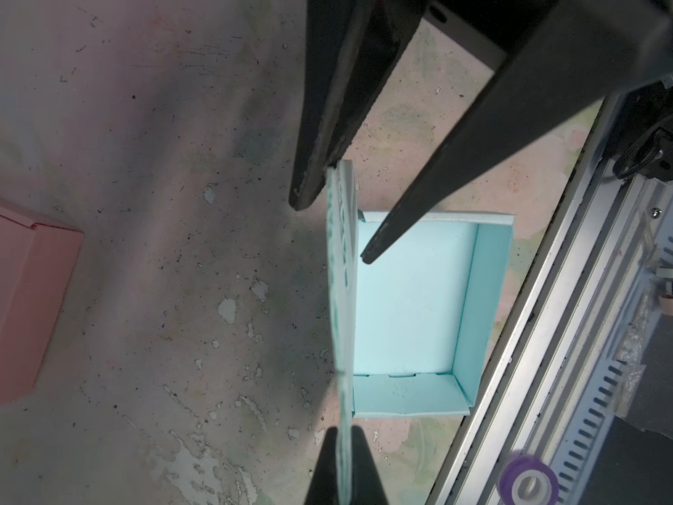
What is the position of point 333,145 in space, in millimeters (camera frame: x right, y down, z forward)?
(-1, -34, 101)

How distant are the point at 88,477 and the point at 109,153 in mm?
285

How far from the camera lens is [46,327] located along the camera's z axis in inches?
10.07

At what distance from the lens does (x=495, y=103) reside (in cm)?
6.3

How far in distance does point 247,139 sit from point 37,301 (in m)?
0.219

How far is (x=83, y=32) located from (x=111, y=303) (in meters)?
0.230

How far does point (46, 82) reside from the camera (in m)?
0.275

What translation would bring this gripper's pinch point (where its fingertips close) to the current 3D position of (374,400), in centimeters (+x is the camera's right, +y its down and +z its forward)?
(3.2, 6.4, 15.0)

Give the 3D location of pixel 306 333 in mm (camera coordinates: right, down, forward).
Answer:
(-28, 74, 267)

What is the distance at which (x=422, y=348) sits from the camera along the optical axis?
26.7 cm

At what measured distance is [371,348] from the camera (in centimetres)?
26.7

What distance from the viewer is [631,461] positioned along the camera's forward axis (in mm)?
264

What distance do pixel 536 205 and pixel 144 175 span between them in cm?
37.4

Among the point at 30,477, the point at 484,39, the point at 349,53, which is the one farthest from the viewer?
the point at 30,477

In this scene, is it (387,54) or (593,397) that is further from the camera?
(593,397)

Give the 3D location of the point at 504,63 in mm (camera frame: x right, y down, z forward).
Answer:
(36, -37, 62)

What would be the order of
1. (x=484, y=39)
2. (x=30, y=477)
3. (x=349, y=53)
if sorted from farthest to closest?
1. (x=30, y=477)
2. (x=484, y=39)
3. (x=349, y=53)

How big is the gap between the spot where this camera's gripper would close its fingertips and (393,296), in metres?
0.184

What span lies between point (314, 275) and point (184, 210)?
133 mm

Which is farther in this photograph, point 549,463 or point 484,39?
point 549,463

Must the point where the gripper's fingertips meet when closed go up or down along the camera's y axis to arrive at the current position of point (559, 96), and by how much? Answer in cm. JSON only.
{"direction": "up", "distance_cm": 8.7}

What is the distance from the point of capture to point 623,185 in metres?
0.277

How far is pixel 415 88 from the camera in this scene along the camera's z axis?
0.279m

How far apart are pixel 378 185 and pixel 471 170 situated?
204 mm

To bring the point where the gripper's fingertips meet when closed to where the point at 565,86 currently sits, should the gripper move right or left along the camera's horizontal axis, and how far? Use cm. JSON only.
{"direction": "right", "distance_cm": 4.3}

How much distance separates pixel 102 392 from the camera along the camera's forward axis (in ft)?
0.861
